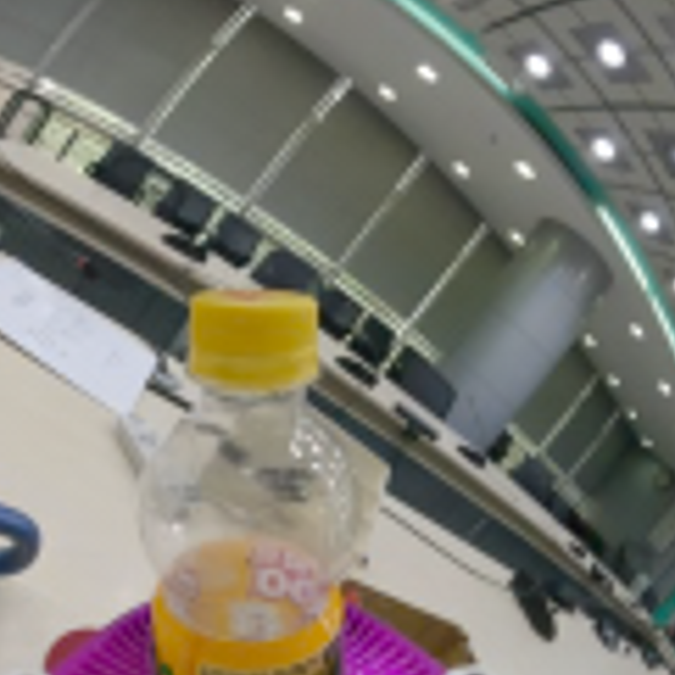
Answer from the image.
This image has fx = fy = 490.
3D distance between the spot at pixel x=365, y=370 and the spot at pixel x=125, y=69 - 417 cm
the spot at pixel x=616, y=398/the spot at pixel x=103, y=426 farther from lens - the spot at pixel x=616, y=398
depth of the spot at pixel x=209, y=181 - 499 cm
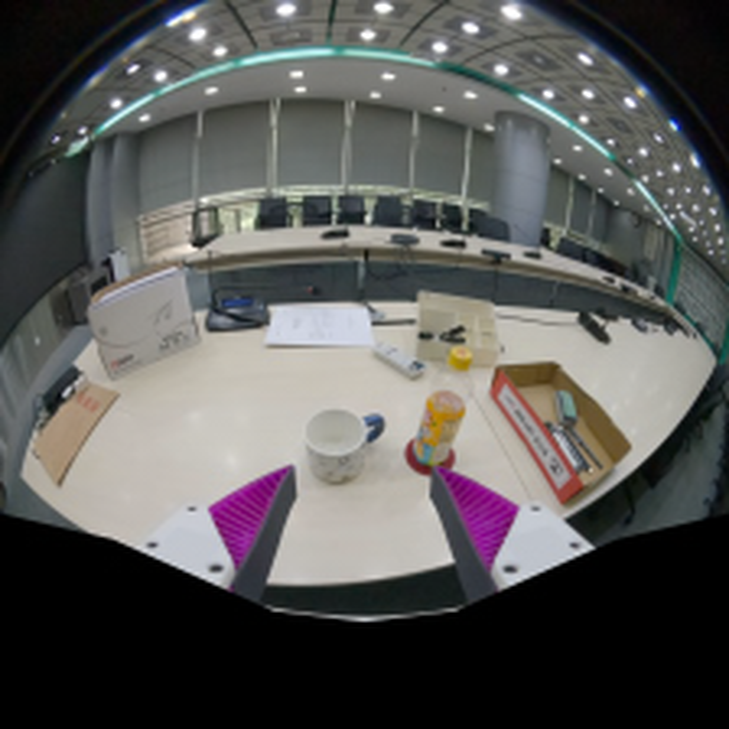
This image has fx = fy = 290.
3D distance between the spot at pixel x=343, y=170 and the spot at pixel x=369, y=392 - 521 cm
the spot at pixel x=268, y=349/the spot at pixel x=343, y=170 farther from lens - the spot at pixel x=343, y=170
depth of the spot at pixel x=554, y=395 - 59 cm
